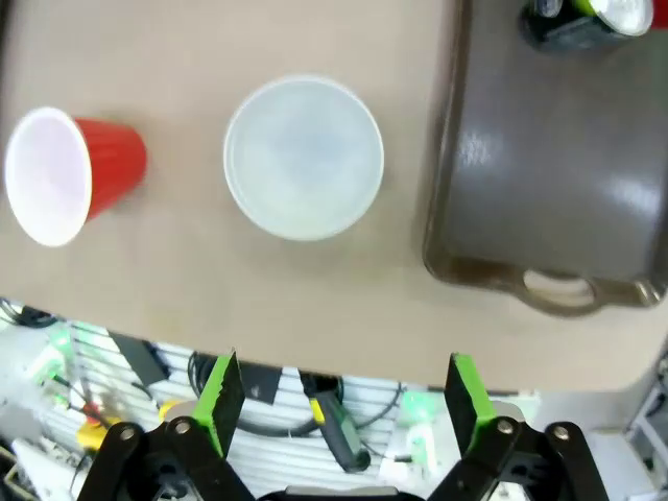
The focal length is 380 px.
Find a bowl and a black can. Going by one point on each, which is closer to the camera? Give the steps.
Bowl: at (304, 157), depth ~ 29.7 cm
Black can: at (585, 18), depth ~ 16.2 cm
Depths: 16.2 < 29.7
Closer to the camera: black can
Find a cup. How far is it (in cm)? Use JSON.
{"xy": [68, 172], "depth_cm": 21.1}
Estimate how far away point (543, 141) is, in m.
0.278
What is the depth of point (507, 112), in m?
0.273
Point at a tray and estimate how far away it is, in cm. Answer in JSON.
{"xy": [543, 179], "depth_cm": 28.9}
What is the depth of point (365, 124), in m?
0.264
